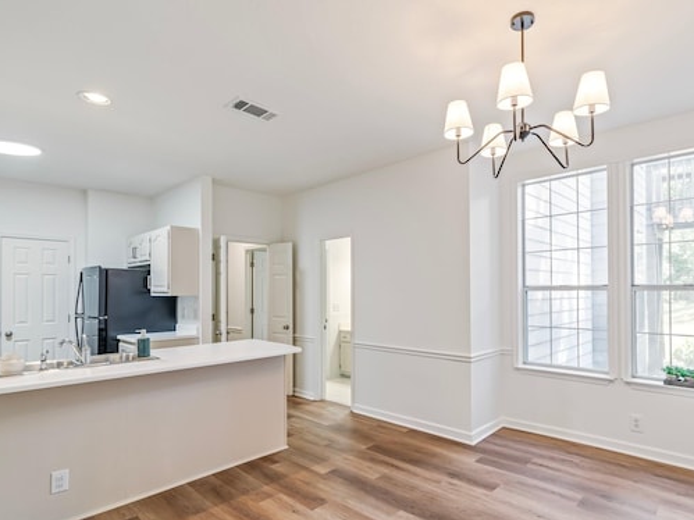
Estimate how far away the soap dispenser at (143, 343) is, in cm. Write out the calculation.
Endpoints: (143, 328), (143, 358)
Physical size ~ 21.4 cm
Apparent size = 358 - 328 = 30 px
Focal length ~ 410 px
Distance from the camera = focal length * physical size / apparent size = 410 * 21.4 / 30 = 292.5 cm
